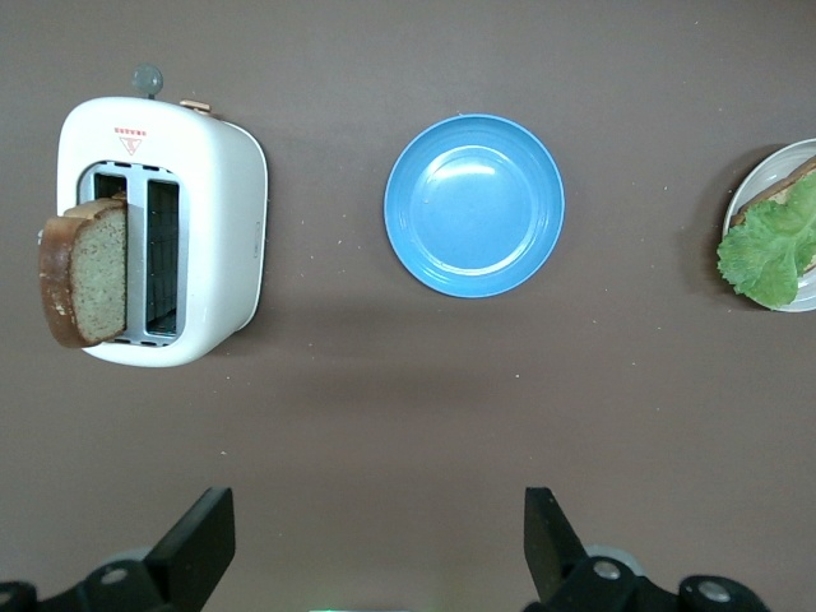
**Question:** Estimate how much forward motion is left before the fingertips draw level with the bread slice near (83, 245). Use m. Format: JSON
**Answer:** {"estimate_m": 0.190}

**Question:** For the blue plate near (474, 191), what's the left/right correction for the gripper? Use m. Format: JSON Count left as positive.
**Answer:** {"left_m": -0.080}

**Question:** tool tip to the toaster near (188, 168), distance please
Use m. Format: JSON
**Answer:** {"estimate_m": 0.332}

**Question:** Would you say the end effector should go up or down, in its camera view, to point directly at the blue plate near (474, 191)? Format: JSON
**Answer:** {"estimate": "up"}

